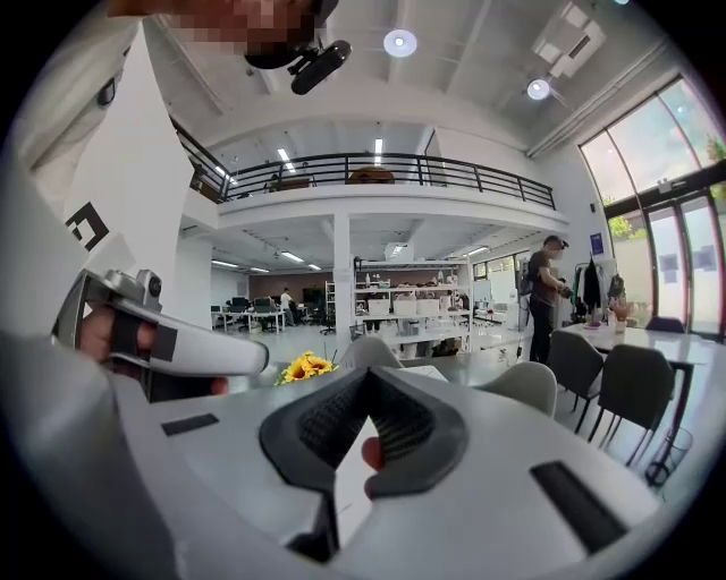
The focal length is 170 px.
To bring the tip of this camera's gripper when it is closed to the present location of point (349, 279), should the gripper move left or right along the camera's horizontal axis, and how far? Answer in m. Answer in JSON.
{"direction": "left", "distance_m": 0.238}

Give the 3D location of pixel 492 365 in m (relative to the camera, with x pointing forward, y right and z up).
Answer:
(2.117, 1.910, -1.187)

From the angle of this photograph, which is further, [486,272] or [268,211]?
[486,272]

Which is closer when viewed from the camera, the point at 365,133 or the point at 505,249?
the point at 365,133

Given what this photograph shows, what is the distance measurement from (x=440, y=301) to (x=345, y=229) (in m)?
2.08

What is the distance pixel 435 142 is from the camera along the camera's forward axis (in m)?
3.29

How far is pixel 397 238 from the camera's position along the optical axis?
4.61 meters

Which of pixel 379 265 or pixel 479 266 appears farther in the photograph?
pixel 479 266

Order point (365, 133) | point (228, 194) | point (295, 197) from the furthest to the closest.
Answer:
point (365, 133), point (228, 194), point (295, 197)

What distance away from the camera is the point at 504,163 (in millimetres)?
3011

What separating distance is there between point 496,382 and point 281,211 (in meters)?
3.30

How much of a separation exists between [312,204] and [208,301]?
3.92 metres

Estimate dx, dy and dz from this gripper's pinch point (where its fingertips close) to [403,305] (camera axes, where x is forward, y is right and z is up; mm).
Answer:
(2520, 580, -232)

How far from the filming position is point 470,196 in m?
2.53

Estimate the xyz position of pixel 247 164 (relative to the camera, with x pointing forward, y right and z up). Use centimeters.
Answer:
(476.2, -436.1, 450.7)

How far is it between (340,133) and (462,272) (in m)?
6.45

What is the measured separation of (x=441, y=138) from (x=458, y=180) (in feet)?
4.37

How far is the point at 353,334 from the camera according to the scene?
2.29 m

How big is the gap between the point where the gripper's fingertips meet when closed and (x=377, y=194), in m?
2.85

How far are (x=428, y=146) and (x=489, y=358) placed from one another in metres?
5.22

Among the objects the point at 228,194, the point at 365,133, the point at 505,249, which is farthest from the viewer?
the point at 505,249

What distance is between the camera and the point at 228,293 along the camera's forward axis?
22.009 ft

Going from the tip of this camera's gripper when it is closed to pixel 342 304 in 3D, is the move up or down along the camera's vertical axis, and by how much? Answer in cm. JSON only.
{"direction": "down", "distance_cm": 20.1}

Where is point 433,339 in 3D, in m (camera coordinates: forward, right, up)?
(2.643, 1.106, -0.860)

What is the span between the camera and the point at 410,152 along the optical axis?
15.878ft

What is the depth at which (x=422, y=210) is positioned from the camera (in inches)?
101.89

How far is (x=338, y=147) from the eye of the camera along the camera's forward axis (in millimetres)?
4688
